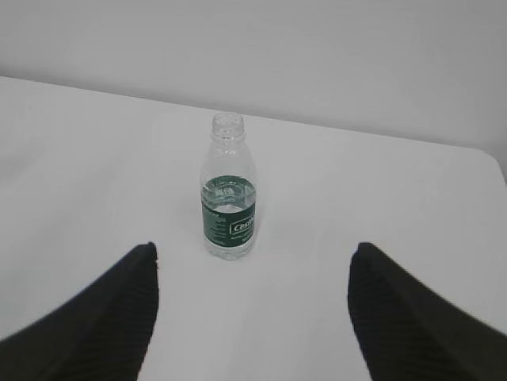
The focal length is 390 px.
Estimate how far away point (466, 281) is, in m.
0.44
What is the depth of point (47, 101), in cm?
69.1
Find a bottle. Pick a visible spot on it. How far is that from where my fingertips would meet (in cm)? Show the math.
Where the fingertips would meet: at (251, 257), depth ≈ 12.1 cm
Bottle: at (230, 191), depth ≈ 38.7 cm
Ahead = object depth - fingertip depth = 38.7 - 12.1 = 26.6 cm
Right of the fingertips ≈ -2.4 cm
Down from the fingertips ≈ -1.0 cm
Total distance = sqrt(ahead^2 + right^2 + down^2) = sqrt(26.6^2 + (-2.4)^2 + (-1.0)^2) = 26.7 cm
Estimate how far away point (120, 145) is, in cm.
60.5
